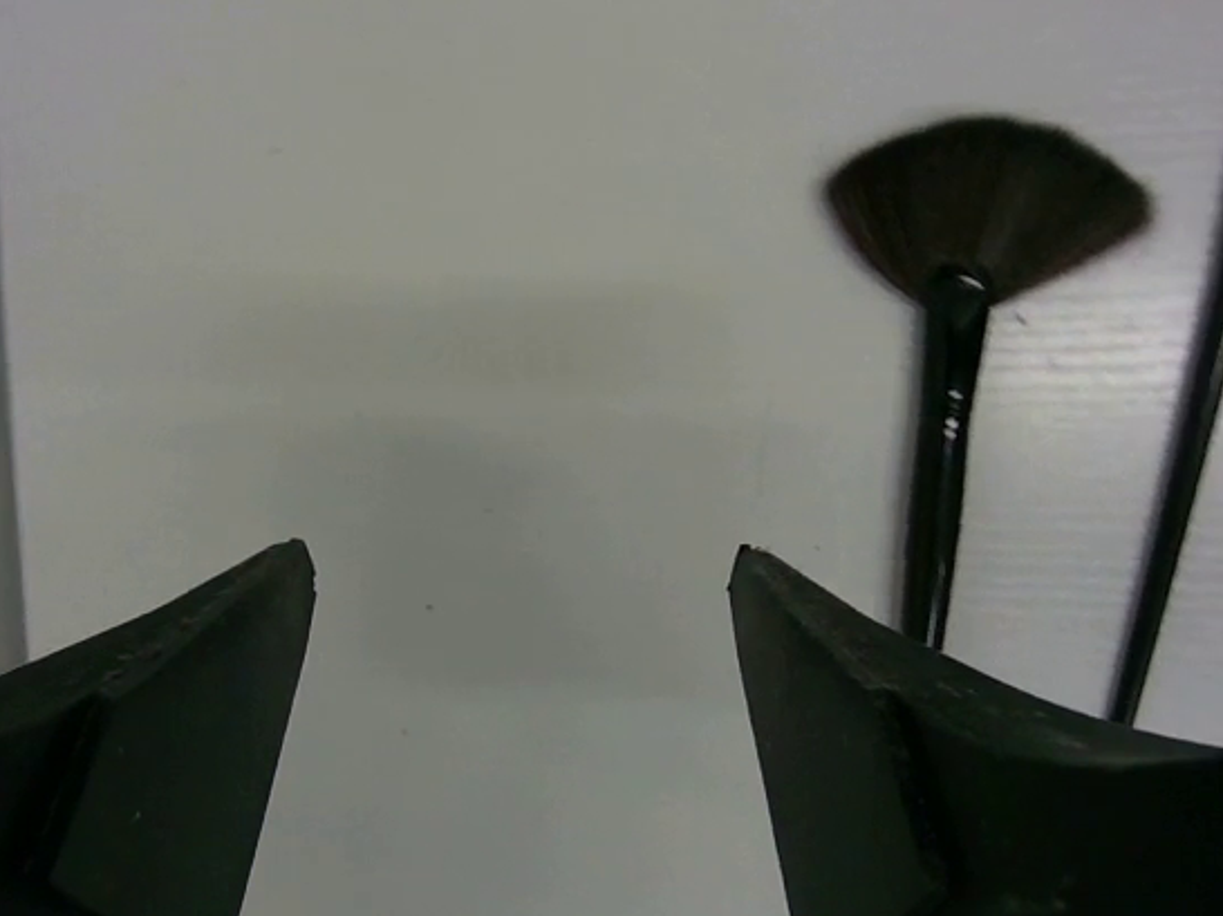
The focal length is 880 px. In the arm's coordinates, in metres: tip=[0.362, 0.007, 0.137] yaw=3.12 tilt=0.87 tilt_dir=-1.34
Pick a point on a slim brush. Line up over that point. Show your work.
Slim brush: at (1125, 693)
Going straight down, the gripper lands at: (655, 496)
Error right in the picture: about 0.129 m
Error up in the picture: about -0.052 m
Picture right, in the arm's axes = (cos(yaw), sin(yaw)) = (cos(3.12), sin(3.12)) = (-1.000, 0.022)
Picture up, in the arm's axes = (-sin(yaw), cos(yaw)) = (-0.022, -1.000)
Move = error right * picture right + error up * picture up = 0.129 * (-1.000, 0.022) + (-0.052) * (-0.022, -1.000) = (-0.128, 0.055) m
New position = tip + move = (0.362, 0.007) + (-0.128, 0.055) = (0.234, 0.062) m
Distance to move = sqrt((-0.128)^2 + 0.055^2) = 0.139 m
Already lined up (within 0.02 m)? 0.139 >= 0.02, so no
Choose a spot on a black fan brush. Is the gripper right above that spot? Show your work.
Black fan brush: at (971, 211)
Going straight down, the gripper lands at: (655, 496)
Error right in the picture: about 0.087 m
Error up in the picture: about 0.079 m
Picture right, in the arm's axes = (cos(yaw), sin(yaw)) = (cos(3.12), sin(3.12)) = (-1.000, 0.022)
Picture up, in the arm's axes = (-sin(yaw), cos(yaw)) = (-0.022, -1.000)
Move = error right * picture right + error up * picture up = 0.087 * (-1.000, 0.022) + 0.079 * (-0.022, -1.000) = (-0.089, -0.077) m
New position = tip + move = (0.362, 0.007) + (-0.089, -0.077) = (0.273, -0.070) m
Distance to move = sqrt((-0.089)^2 + (-0.077)^2) = 0.118 m
Lined up (within 0.02 m)? 0.118 >= 0.02, so no
